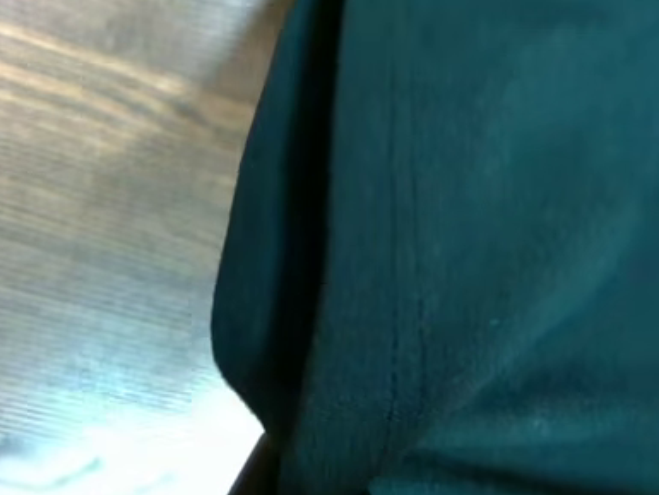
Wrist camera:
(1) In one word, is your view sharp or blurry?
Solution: Blurry
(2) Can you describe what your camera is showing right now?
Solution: A dark teal piece of fabric with stitched lines fills the right side of the view, next to a brown wood-grain surface with a bright glare.
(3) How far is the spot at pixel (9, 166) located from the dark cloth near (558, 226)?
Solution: 21.0 cm.
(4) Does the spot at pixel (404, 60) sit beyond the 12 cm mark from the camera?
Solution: Yep.
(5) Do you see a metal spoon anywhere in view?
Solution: No, there is no metal spoon in view.
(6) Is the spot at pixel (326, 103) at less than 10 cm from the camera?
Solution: Nope.
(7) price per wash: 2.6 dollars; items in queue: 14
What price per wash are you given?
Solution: 2.6 dollars
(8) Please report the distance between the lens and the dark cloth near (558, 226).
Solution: 21.9 cm.
